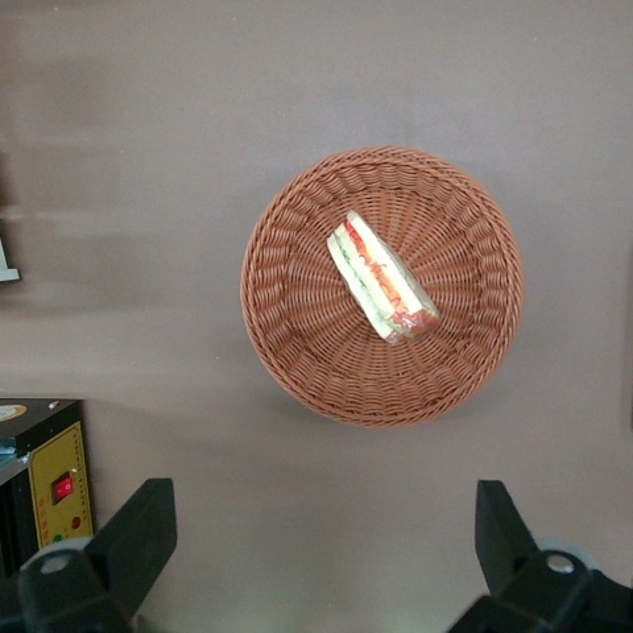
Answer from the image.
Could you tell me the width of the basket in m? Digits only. 0.292
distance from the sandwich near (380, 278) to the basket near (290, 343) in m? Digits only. 0.153
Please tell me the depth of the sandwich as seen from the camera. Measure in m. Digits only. 0.481
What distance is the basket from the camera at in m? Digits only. 0.578
